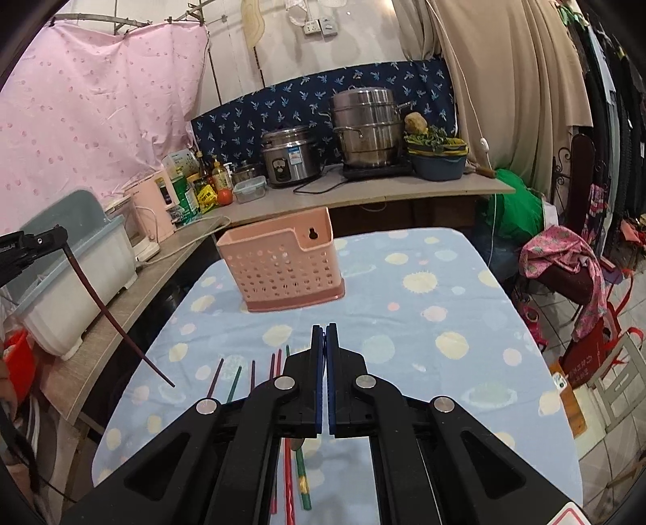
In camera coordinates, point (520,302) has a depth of 1054 millimetres.
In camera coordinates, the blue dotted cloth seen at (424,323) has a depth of 341 millimetres.
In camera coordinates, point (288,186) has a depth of 1065 millimetres.
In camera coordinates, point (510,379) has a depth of 225 millimetres.
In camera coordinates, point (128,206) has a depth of 617 millimetres.
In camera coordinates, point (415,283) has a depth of 421 millimetres.
